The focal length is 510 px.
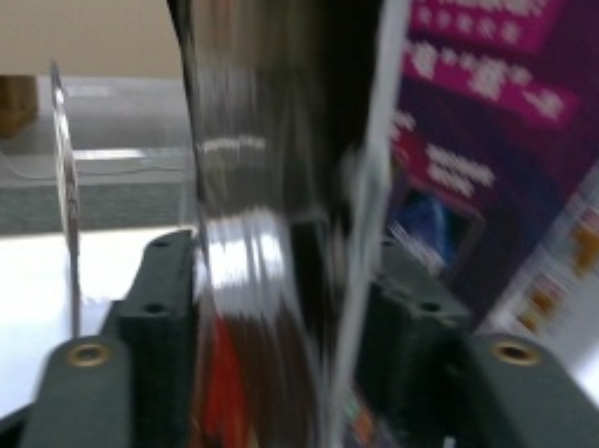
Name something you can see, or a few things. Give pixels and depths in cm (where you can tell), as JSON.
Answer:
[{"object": "purple printed cover", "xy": [532, 130], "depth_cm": 17.7}, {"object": "blurred glossy magazine", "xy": [271, 130]}]

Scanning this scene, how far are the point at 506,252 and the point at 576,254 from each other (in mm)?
81

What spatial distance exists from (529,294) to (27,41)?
140.2 cm

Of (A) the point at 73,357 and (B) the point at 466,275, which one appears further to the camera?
(B) the point at 466,275

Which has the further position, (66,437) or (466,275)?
(466,275)

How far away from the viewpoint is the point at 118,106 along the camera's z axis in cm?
204.7

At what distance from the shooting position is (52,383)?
0.06 m

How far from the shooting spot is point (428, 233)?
0.22 m

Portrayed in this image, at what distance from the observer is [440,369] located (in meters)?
0.08

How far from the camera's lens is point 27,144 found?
165.2 cm

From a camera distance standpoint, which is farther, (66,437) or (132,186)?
(132,186)

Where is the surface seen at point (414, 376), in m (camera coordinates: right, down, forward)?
(0.017, 0.023, 0.080)

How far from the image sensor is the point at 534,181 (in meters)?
0.18

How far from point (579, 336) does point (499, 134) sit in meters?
0.12

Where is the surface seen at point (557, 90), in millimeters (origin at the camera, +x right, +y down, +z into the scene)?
(78, -41, 169)

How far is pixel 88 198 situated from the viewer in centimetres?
148.5

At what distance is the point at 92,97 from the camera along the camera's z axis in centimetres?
206.0

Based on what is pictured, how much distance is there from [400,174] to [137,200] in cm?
142.1
